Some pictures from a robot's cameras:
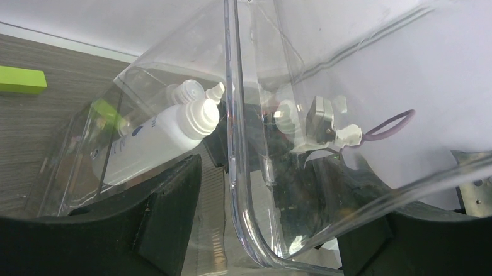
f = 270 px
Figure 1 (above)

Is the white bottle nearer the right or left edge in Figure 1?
left
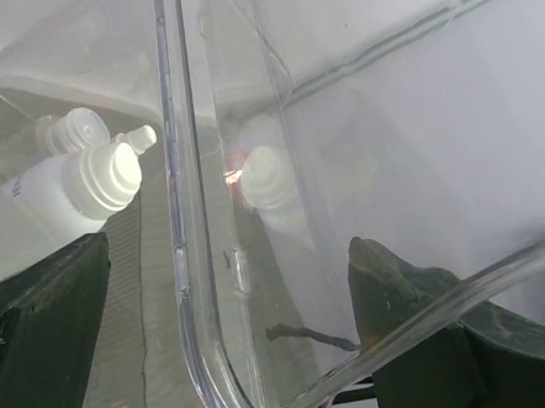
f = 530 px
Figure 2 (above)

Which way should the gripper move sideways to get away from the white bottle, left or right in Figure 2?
right
